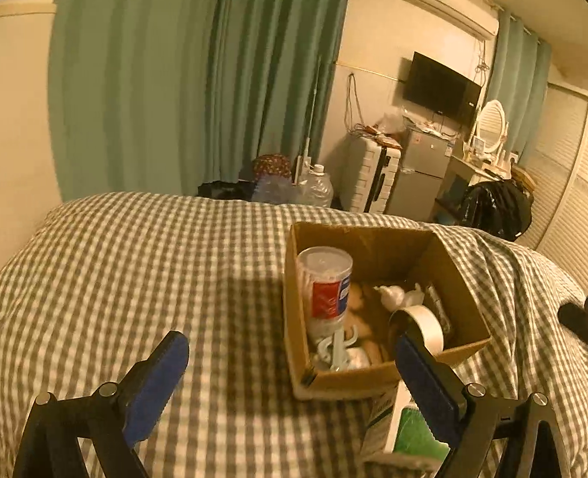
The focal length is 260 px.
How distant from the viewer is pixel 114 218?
370 millimetres

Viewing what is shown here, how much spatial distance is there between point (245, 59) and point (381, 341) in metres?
2.044

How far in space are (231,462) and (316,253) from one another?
23.0 cm

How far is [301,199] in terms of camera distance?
5.042 feet

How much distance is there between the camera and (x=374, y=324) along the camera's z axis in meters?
0.330

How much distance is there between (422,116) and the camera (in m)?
1.833

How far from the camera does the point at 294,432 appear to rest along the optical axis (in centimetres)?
20.8

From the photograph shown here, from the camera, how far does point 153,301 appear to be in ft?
0.944

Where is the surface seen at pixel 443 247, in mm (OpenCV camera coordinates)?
(204, 8, 319)

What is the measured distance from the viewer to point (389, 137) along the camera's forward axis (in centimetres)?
167.2

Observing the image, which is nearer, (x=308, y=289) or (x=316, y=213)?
(x=308, y=289)

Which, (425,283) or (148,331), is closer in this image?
(148,331)

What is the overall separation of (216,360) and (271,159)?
193.7 centimetres

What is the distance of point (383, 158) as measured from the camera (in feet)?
5.308

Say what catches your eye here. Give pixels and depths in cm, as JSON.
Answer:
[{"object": "open cardboard box", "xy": [387, 379], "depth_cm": 20.3}, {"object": "checked bedspread", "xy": [151, 276], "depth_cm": 31.5}, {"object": "garlic bulb", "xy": [395, 296], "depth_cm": 33.1}]

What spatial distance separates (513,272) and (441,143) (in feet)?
5.210

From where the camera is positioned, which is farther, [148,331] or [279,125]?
[279,125]

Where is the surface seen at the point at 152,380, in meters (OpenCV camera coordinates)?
(-0.046, 0.045, 0.067)
